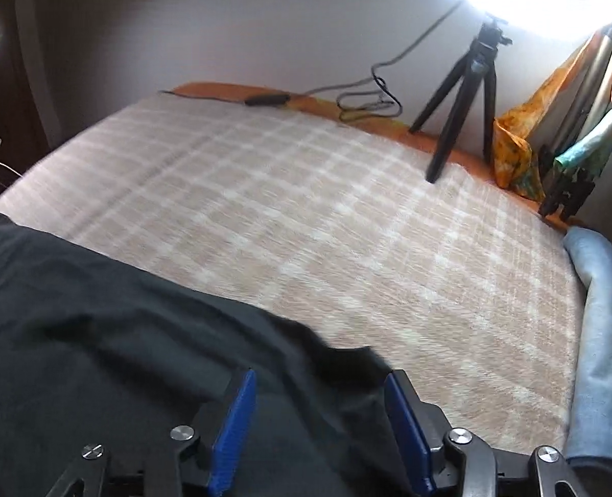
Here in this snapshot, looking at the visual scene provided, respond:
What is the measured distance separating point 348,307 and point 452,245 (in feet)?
0.390

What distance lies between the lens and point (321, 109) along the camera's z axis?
0.419 metres

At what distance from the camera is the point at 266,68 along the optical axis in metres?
0.457

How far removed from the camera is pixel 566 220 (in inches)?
11.94

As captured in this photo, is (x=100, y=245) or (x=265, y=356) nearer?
(x=265, y=356)

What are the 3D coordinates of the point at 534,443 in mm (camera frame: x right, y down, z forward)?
(155, 126, 138)

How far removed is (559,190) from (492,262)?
17.3 centimetres

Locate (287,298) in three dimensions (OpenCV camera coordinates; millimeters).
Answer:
(-12, 34, 213)

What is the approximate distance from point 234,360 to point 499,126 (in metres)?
0.389

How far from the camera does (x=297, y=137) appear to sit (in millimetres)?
359

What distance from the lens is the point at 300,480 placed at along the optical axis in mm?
123

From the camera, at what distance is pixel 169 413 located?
14.3 centimetres

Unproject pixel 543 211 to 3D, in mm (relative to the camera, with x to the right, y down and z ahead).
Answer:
(290, -54, 304)

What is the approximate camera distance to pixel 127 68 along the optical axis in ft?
2.024

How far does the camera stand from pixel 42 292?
0.631ft

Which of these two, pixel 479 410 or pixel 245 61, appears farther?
pixel 245 61

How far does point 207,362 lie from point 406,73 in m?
0.395

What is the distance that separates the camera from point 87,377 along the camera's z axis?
151mm

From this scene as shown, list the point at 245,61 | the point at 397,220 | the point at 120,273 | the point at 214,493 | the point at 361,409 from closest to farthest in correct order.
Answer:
the point at 214,493 → the point at 361,409 → the point at 120,273 → the point at 397,220 → the point at 245,61

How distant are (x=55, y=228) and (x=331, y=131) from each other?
1.118 ft

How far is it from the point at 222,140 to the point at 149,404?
11.84 inches

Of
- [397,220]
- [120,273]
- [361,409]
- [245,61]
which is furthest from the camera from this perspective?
[245,61]

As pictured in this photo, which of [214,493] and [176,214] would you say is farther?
[176,214]
